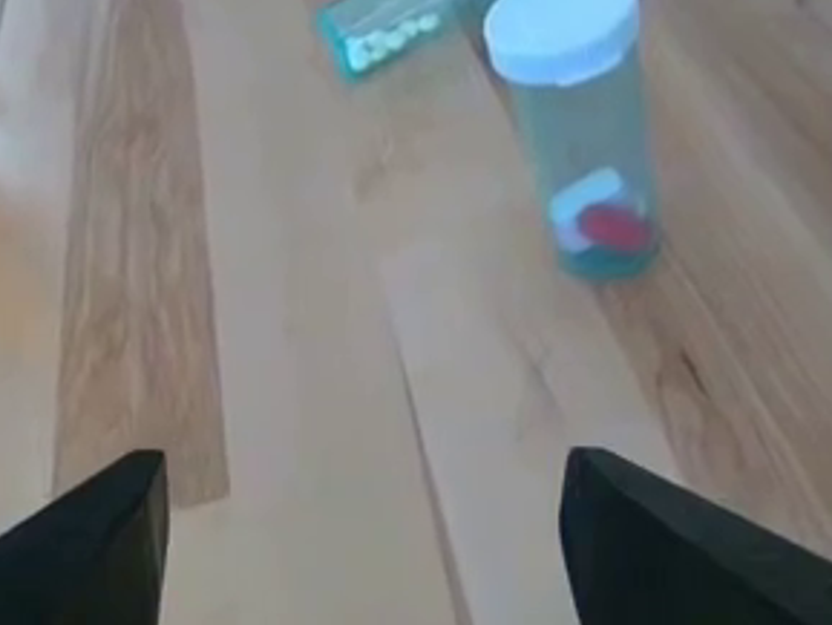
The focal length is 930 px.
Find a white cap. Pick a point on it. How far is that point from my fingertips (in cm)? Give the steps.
Where the fingertips would meet: pixel (375, 489), depth ~ 10.9 cm
White cap: pixel (562, 27), depth ~ 16.5 cm
Ahead = object depth - fingertip depth = 16.5 - 10.9 = 5.6 cm
Right of the fingertips ~ 3.9 cm
Down from the fingertips ~ -7.2 cm
Total distance = sqrt(ahead**2 + right**2 + down**2) = sqrt(5.6**2 + 3.9**2 + (-7.2)**2) = 9.9 cm
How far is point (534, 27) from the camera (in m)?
0.17
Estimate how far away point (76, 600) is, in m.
0.07
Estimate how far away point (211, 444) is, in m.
0.21
